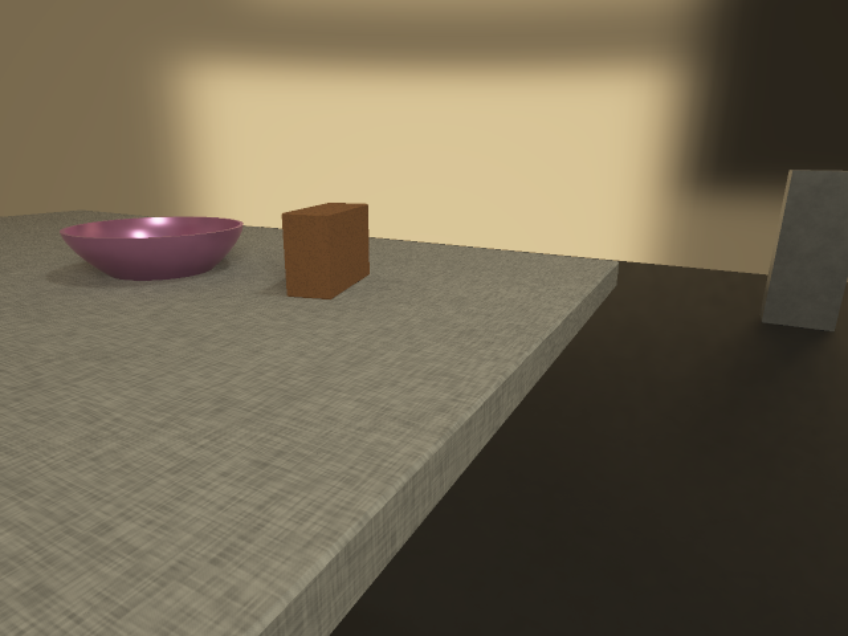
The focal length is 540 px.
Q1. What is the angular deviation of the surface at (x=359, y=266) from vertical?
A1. About 0 degrees.

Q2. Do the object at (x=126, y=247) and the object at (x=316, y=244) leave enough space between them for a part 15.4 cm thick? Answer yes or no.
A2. No.

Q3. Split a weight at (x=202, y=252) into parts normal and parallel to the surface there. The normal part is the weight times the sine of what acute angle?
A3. About 36 degrees.

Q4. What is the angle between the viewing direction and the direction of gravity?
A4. About 73 degrees.

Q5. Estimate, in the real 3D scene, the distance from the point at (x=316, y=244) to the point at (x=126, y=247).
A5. About 16.6 cm.

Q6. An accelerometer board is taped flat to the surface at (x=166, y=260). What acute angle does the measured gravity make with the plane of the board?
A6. About 39 degrees.

